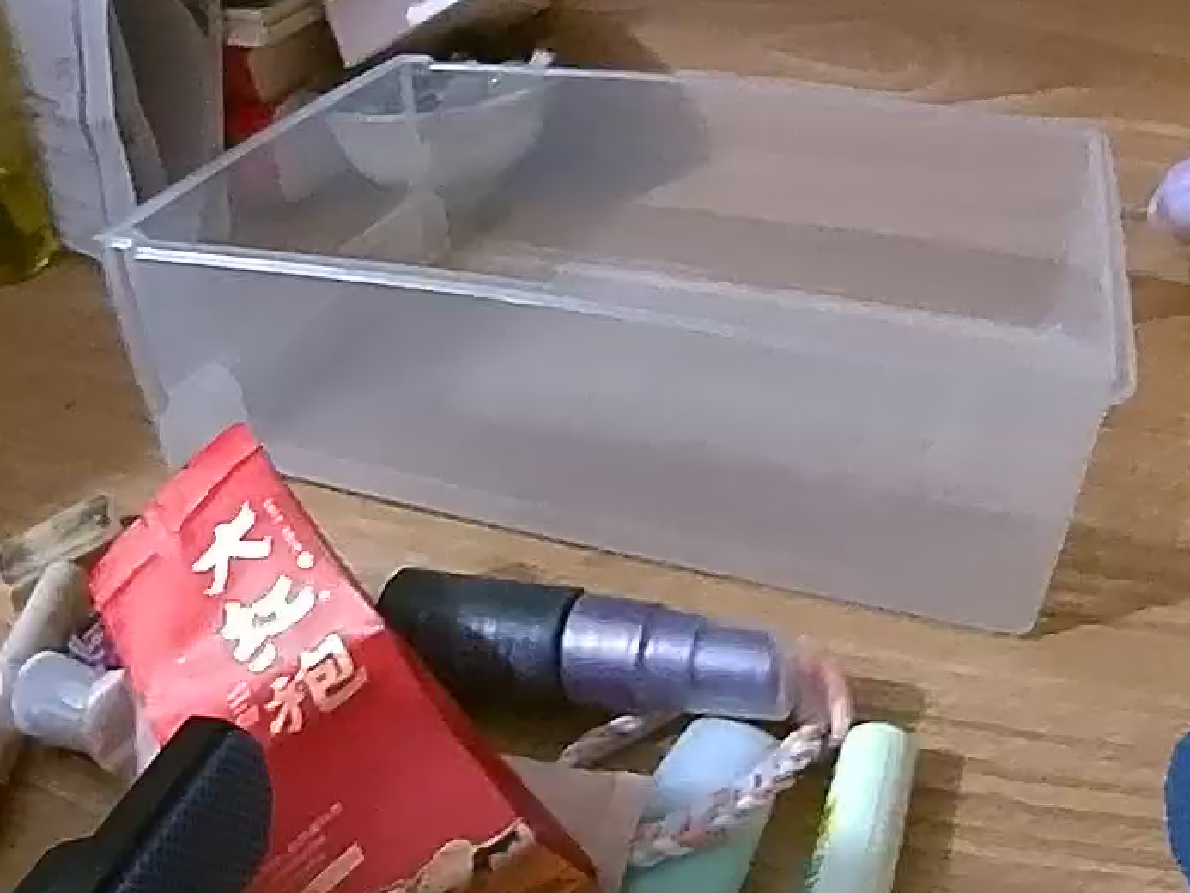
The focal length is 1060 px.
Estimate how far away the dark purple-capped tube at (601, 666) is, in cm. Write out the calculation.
Actual size ≈ 2.4 cm
Edge pixels: (596, 713), (611, 596)
Size in pixels = √((611 - 596)² + (713 - 596)²) = 118 px
Depth = focal length · actual size / size in pixels = 1060 · 2.4 / 118 = 21.6 cm
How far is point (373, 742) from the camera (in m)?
0.165
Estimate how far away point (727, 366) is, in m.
0.221
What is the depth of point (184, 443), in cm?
29.6
